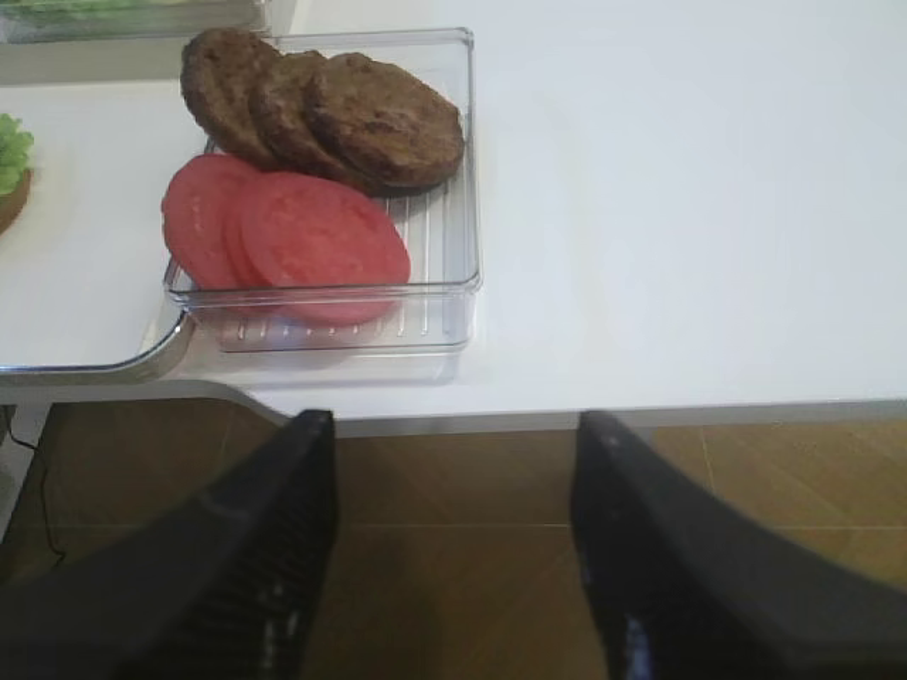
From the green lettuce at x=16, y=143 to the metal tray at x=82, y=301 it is 11 cm.
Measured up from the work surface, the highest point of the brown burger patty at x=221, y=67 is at 8 cm.
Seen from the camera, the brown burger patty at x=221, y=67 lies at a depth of 35 cm.
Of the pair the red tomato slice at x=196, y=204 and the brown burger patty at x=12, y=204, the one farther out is the brown burger patty.
